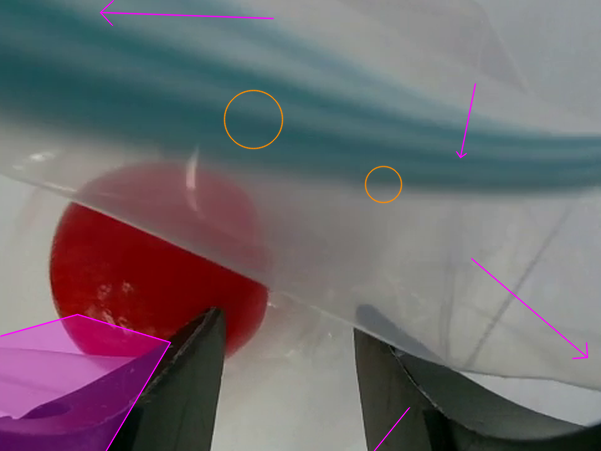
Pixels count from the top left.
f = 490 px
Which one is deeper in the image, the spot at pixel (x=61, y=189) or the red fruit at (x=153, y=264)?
spot at pixel (x=61, y=189)
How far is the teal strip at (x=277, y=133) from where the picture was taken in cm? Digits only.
21.0
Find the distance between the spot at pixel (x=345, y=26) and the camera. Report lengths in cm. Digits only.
20.1
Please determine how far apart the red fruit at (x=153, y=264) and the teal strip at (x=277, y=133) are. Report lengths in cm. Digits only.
8.5
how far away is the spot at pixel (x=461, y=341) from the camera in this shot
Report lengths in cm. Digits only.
20.2
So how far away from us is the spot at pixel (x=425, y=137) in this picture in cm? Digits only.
19.7
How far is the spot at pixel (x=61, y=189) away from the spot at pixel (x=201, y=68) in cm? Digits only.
8.9
